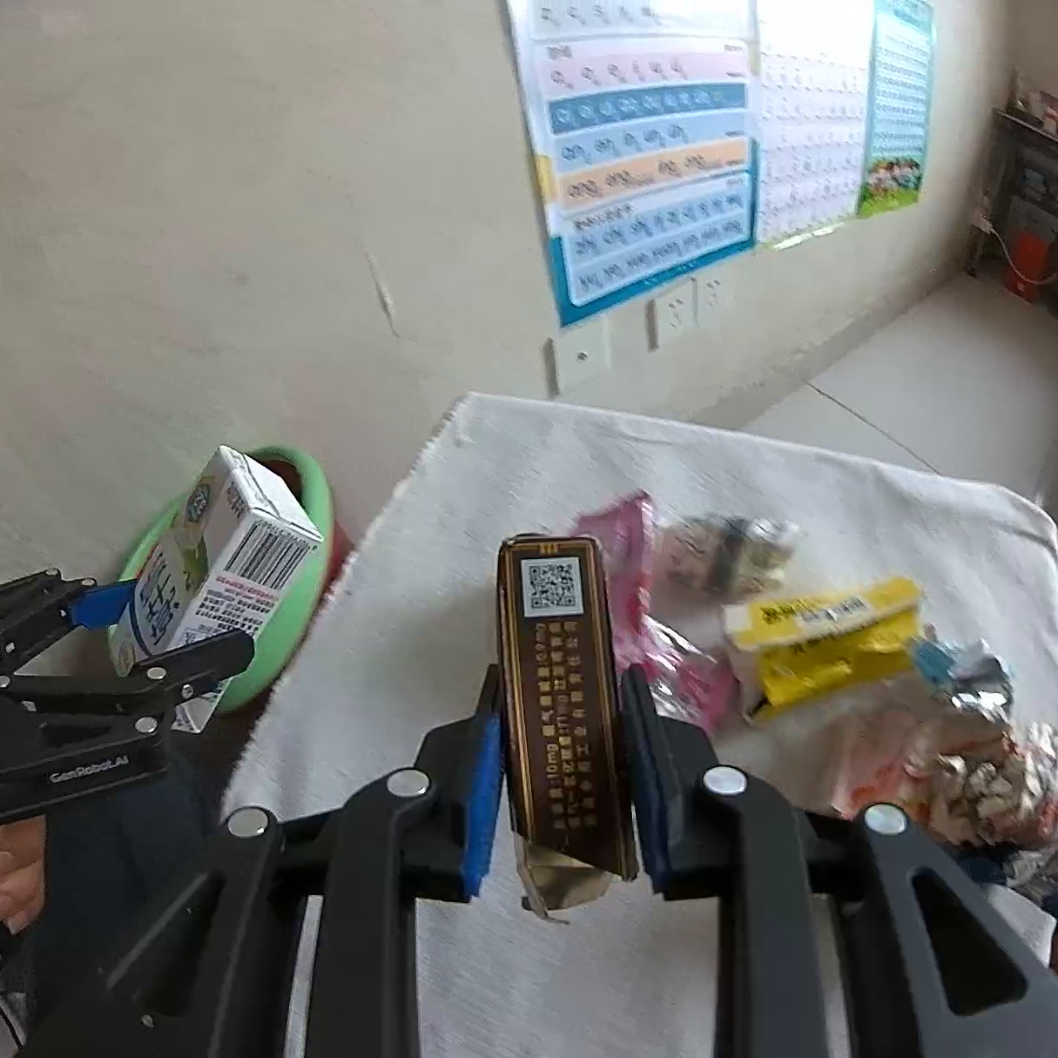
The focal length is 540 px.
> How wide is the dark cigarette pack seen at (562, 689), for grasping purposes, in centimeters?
Around 2.3 cm, I'd say.
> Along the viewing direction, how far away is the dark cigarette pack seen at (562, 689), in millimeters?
Somewhere near 105 mm.
